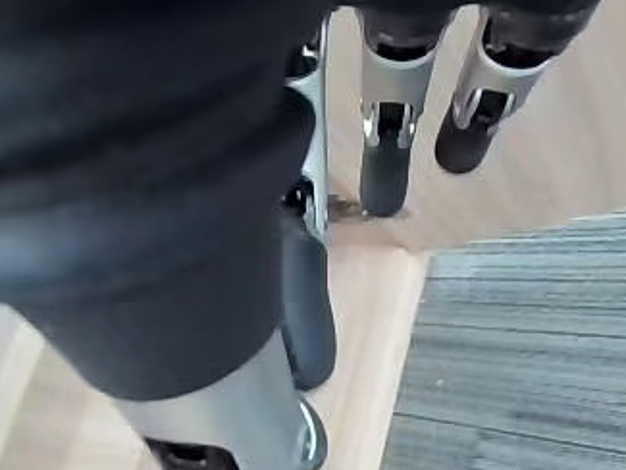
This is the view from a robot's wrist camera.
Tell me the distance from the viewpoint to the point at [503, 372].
roughly 0.638 metres
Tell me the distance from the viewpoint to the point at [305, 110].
roughly 0.069 metres
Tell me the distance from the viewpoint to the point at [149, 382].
roughly 0.085 metres
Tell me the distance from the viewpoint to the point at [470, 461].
roughly 0.611 metres
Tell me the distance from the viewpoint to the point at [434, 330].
roughly 0.709 metres
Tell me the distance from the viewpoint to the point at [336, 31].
roughly 0.435 metres
